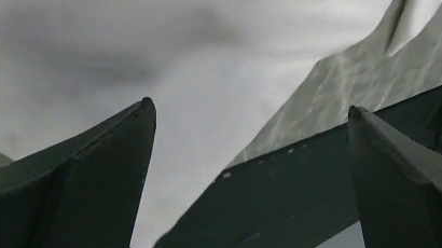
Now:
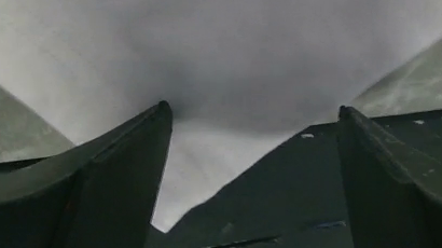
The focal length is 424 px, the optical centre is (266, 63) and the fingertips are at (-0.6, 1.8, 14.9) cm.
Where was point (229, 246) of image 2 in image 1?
out of view
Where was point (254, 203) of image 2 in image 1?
[199, 232]
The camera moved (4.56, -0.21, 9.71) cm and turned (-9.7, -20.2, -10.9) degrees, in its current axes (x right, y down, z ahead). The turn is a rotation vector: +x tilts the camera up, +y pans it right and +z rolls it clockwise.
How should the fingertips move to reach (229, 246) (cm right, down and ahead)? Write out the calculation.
In image 1: out of view, so can't triangulate
Depth by eye ≈ 20.4 cm
Right of the camera = (x - centre x) × depth / focal length = (229 - 266) × 20.4 / 424 = -1.8 cm
Down from the camera = (y - centre y) × depth / focal length = (246 - 63) × 20.4 / 424 = 8.8 cm
Offset = (right, down, depth) - fingertips = (-1.8, 8.8, 20.4) - (-0.6, 1.8, 14.9) = (-1.2, 7.0, 5.5) cm
Is that point where the fingertips would close? no
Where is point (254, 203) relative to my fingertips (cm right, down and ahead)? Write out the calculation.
In image 1: (199, 232)
Lens distortion: small
With the camera's turn undone = (199, 232) rotated by (9.7, 20.2, 10.9) degrees = (326, 152)
Parallax in x = 326 - 254 = 72 px
Pixels from centre = 326 - 266 = 60 px
Depth = (focal length × move right - pixels from centre × move ahead) / parallax = (424 × 4.56 - 60 × 9.71) / 72 = (1933.44 - 582.6) / 72 = 1350.84 / 72 = 18.8 cm
Right of the camera = (x - centre x) × depth / focal length = (254 - 266) × 18.8 / 424 = -0.5 cm
Down from the camera = (y - centre y) × depth / focal length = (203 - 63) × 18.8 / 424 = 6.2 cm
Offset = (right, down, depth) - fingertips = (-0.5, 6.2, 18.8) - (-0.6, 1.8, 14.9) = (0.1, 4.4, 3.9) cm
Is that point where the fingertips would close? no
